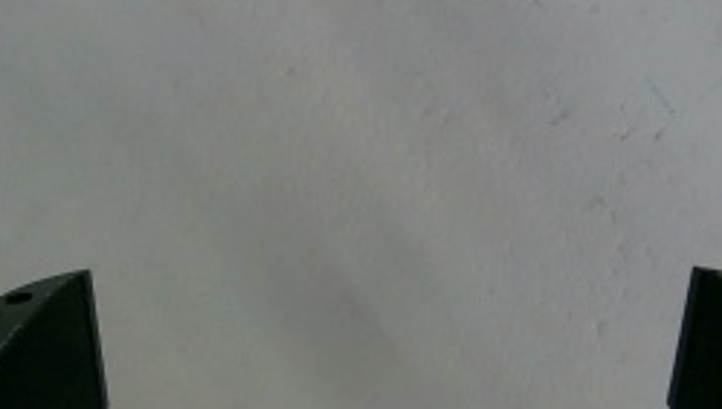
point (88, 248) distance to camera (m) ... 0.176
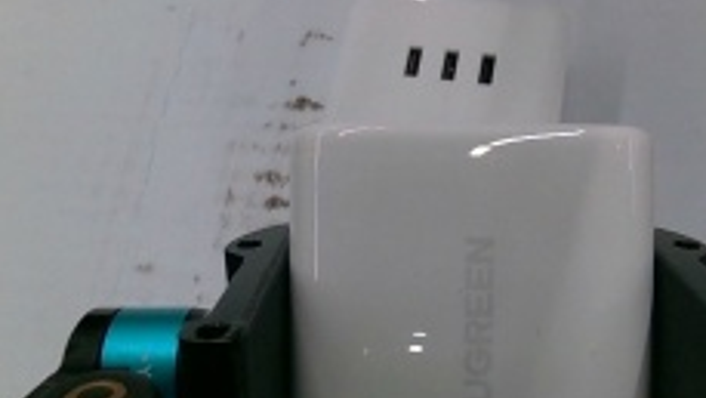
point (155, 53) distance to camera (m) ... 0.319
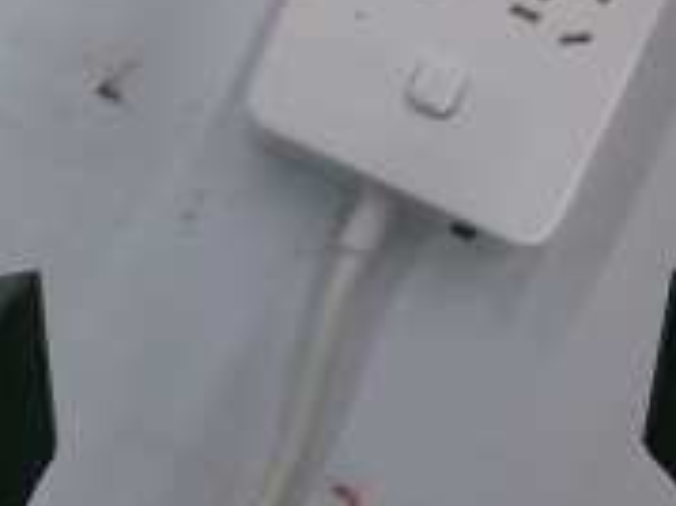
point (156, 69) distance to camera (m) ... 0.237
